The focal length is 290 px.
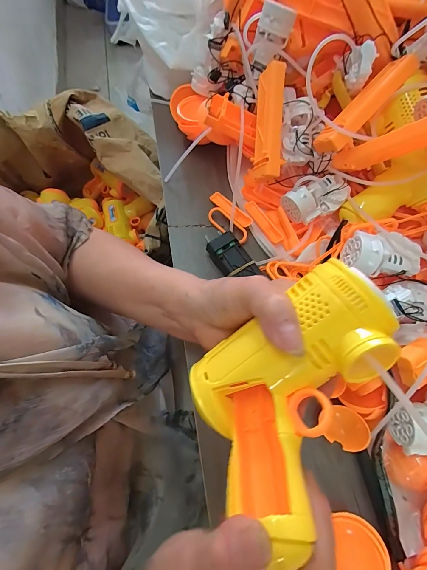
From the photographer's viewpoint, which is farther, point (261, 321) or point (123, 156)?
point (123, 156)

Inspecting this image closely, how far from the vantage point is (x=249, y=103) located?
0.33 metres

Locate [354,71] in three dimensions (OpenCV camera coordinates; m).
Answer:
(0.140, -0.212, 0.283)

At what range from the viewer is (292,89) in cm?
33.8

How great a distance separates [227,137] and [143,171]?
0.777 feet

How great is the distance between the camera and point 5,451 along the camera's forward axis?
0.506ft

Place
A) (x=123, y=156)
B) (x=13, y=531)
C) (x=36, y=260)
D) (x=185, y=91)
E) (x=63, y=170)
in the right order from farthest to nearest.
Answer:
(x=63, y=170) > (x=123, y=156) > (x=185, y=91) > (x=36, y=260) > (x=13, y=531)

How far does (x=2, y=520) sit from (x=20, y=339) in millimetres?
92

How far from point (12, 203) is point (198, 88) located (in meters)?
0.28

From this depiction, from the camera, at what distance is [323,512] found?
14.4 cm

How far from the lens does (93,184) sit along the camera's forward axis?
2.426ft

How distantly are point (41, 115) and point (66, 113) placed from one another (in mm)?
57

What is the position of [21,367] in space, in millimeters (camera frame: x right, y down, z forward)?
(-109, 47, 161)

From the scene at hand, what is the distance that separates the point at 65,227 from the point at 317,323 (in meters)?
0.24

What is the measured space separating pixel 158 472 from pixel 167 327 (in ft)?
0.56

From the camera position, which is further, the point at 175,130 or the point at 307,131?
the point at 175,130

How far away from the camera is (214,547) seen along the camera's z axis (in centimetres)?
12.6

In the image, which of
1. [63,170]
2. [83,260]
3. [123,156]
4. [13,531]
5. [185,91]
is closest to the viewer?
[13,531]

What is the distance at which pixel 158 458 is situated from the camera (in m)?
0.30

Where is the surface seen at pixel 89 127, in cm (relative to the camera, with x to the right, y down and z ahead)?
(-23.7, -30.0, 54.4)

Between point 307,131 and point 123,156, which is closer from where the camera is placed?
point 307,131

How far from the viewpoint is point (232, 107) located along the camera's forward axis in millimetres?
315

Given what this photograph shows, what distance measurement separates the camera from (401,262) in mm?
263
